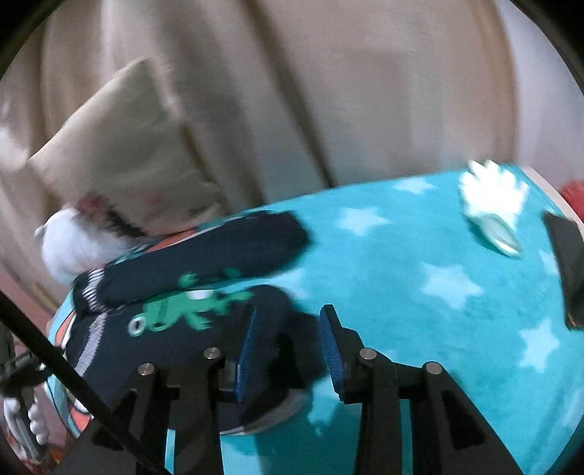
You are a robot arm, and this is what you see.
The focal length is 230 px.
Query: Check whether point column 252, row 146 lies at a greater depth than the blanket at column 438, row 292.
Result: Yes
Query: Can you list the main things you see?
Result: I see a beige sofa with cushions, a blue cover with pale stars, a dark crumpled garment and black gripper fingers.
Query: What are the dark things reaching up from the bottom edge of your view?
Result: They are the black fingers of a gripper.
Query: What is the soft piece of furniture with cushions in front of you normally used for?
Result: Sitting or lounging.
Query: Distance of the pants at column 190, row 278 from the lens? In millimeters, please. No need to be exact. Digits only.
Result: 225
